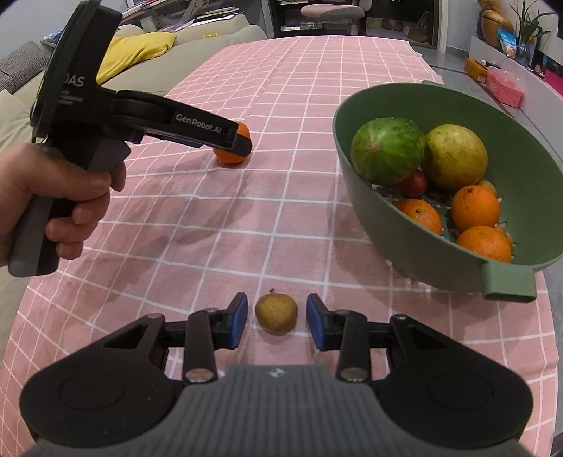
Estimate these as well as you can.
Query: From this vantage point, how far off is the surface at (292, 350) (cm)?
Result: 15.8
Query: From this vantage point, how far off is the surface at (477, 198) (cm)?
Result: 15.9
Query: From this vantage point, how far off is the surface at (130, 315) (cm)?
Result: 18.8
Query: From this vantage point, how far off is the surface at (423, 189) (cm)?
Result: 20.1
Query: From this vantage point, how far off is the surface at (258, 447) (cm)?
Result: 3.3
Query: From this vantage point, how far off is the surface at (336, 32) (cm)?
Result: 174.7
